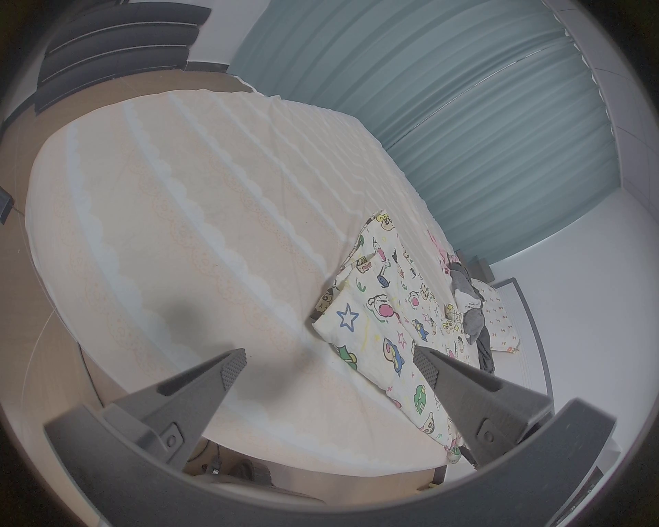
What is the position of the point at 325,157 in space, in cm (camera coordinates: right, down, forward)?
(-0.6, -23.1, 35.6)

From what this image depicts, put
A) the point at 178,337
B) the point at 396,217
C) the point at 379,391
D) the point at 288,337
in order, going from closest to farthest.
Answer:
1. the point at 178,337
2. the point at 288,337
3. the point at 379,391
4. the point at 396,217

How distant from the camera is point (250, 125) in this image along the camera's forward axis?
23.1cm

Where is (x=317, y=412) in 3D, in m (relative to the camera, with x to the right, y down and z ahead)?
(-0.009, 0.129, 0.126)

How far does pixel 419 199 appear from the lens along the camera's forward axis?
1.077 metres

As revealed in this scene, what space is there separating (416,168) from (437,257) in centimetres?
98.8

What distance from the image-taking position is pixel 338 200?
30.5 centimetres

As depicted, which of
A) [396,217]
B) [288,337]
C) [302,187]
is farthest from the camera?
[396,217]

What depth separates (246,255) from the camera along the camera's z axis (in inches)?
5.83

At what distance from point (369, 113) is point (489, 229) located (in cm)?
155.7

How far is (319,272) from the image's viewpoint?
0.200 meters

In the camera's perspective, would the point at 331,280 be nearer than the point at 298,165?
Yes

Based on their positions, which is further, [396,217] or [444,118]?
[444,118]

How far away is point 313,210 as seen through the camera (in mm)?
243

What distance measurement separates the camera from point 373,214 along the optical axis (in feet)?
1.243

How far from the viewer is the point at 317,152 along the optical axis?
1.111 feet

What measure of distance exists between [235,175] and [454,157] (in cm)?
163.0

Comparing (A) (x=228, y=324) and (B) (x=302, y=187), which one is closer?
(A) (x=228, y=324)

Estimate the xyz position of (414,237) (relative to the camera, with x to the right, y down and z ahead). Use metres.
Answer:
(0.286, -0.087, 0.553)

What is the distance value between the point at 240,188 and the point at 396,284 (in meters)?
0.278

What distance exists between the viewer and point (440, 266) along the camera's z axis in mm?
673

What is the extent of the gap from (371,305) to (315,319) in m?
0.081

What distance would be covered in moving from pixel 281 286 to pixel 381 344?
0.383ft
